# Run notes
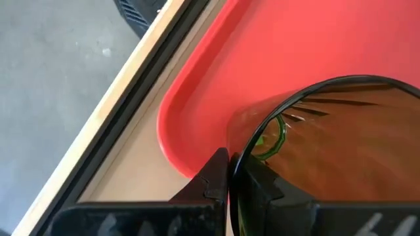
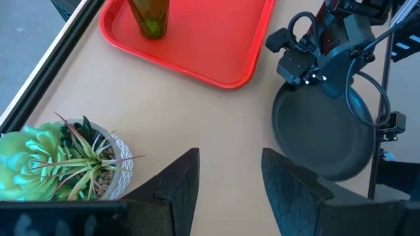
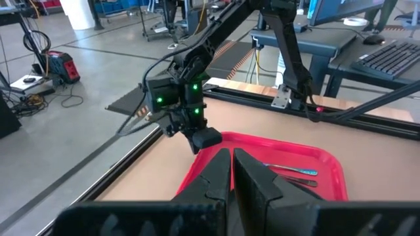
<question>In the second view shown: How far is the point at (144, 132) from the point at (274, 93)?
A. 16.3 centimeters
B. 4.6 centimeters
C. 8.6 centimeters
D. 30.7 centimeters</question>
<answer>D. 30.7 centimeters</answer>
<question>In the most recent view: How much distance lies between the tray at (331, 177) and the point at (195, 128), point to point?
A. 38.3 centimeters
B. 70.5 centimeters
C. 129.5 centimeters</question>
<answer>A. 38.3 centimeters</answer>
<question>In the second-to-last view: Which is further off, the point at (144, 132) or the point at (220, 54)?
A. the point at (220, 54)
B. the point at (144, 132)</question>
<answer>A. the point at (220, 54)</answer>
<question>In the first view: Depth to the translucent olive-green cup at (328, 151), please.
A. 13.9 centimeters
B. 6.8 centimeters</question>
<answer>A. 13.9 centimeters</answer>
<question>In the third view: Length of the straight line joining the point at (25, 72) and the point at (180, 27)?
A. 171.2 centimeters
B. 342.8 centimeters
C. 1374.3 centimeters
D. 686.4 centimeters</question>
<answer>B. 342.8 centimeters</answer>
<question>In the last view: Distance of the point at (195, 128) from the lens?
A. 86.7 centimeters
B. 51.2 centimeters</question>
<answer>B. 51.2 centimeters</answer>
